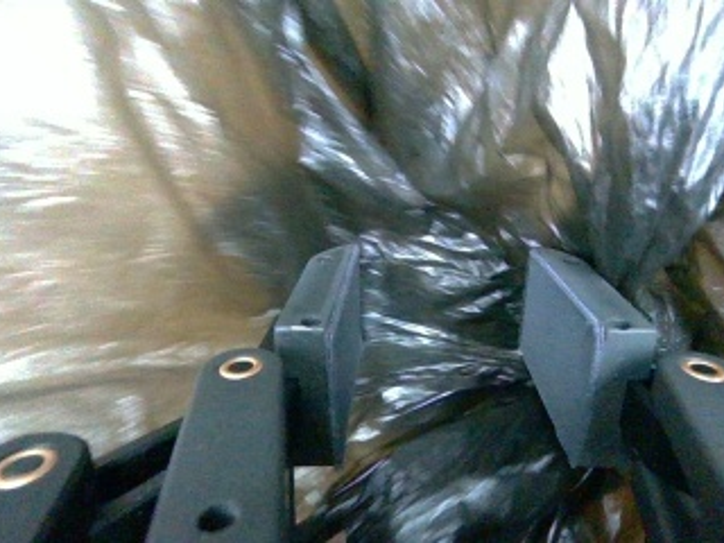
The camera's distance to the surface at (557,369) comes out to 3 in.
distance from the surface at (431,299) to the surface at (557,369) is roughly 2 in
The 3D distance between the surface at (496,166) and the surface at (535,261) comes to 1 in.
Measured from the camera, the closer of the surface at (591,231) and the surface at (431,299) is the surface at (591,231).
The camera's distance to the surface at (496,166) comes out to 4 in.
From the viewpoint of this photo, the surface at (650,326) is 3 in away.
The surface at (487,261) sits 5 in from the camera.
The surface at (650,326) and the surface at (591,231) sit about 1 in from each other.
